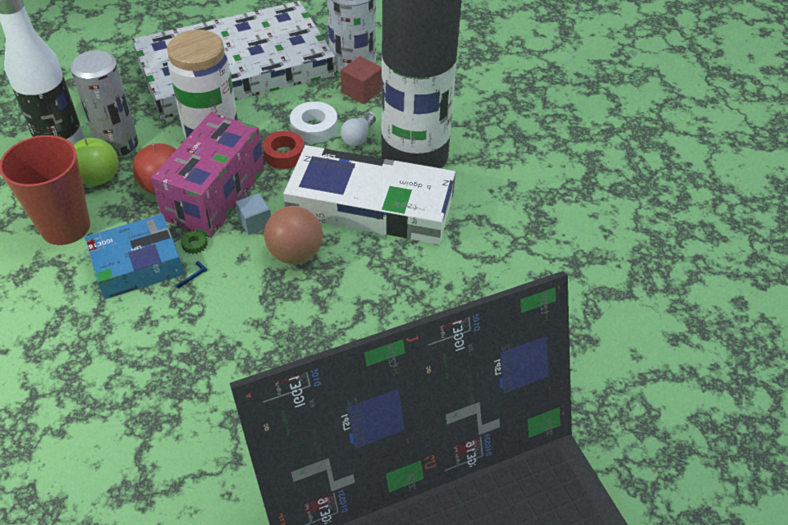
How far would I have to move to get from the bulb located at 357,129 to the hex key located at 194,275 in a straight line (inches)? It comes to 11.3 in.
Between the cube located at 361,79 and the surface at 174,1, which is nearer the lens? Pretty sure it's the cube located at 361,79.
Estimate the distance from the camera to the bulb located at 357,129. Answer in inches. Approximately 43.1 in.
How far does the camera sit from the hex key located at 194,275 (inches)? Roughly 38.2 in.
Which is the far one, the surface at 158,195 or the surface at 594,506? The surface at 158,195.
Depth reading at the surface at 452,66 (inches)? It's 38.7 in away.
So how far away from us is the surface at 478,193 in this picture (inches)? About 42.1 in from the camera.
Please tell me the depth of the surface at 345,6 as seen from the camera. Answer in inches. About 44.4 in.
